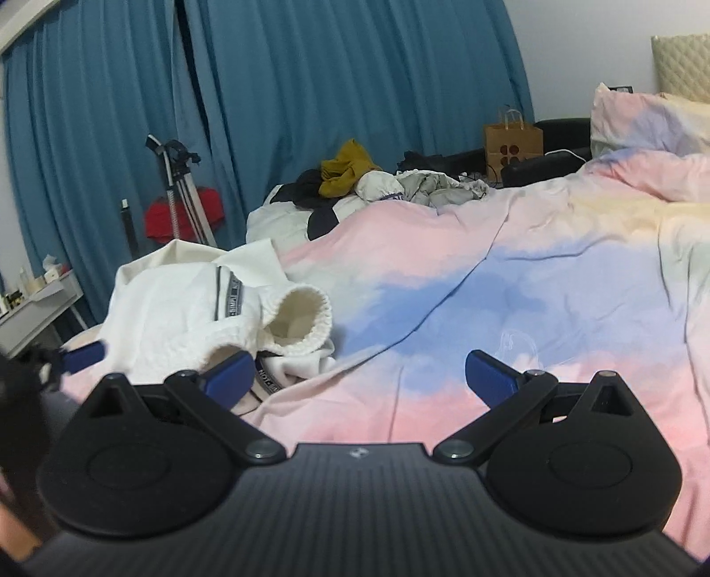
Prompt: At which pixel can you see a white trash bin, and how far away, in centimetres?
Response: I don't see any white trash bin in this image.

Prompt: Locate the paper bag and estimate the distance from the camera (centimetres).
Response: column 513, row 144, 132.2 cm

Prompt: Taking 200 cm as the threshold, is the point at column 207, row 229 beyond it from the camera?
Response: No.

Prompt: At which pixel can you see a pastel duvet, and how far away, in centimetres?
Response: column 510, row 284, 36.5 cm

